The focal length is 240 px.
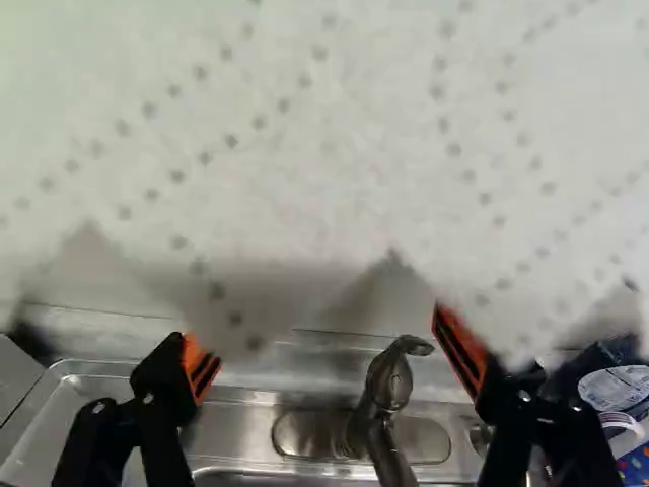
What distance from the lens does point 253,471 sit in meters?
0.316

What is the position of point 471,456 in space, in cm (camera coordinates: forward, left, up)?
(35.1, -20.1, -29.6)

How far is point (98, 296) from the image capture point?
33.8 centimetres

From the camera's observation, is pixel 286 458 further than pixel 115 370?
No

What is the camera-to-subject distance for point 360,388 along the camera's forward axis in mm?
409

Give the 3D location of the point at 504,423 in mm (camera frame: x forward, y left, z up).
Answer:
(93, -67, -66)

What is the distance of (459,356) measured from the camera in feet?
0.460

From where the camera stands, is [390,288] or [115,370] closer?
[390,288]

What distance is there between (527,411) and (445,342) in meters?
0.062

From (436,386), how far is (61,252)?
571 millimetres

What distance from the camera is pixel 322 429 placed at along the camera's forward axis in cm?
35.1

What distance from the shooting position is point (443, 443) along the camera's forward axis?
35.5cm

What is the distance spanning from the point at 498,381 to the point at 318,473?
328 millimetres

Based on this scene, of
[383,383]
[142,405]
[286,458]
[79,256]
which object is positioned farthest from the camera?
[286,458]

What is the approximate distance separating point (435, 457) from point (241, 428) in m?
0.280

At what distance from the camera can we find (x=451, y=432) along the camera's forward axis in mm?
372

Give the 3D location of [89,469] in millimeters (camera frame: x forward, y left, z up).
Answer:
(79, 84, -74)

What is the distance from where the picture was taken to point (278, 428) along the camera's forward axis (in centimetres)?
35.0

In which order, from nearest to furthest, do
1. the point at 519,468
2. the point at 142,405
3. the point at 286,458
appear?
the point at 519,468 < the point at 142,405 < the point at 286,458

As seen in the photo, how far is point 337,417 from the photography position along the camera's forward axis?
1.198 feet

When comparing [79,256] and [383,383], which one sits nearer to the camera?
[383,383]

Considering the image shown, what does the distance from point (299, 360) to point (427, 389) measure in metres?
0.225

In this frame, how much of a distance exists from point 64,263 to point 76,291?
55 mm
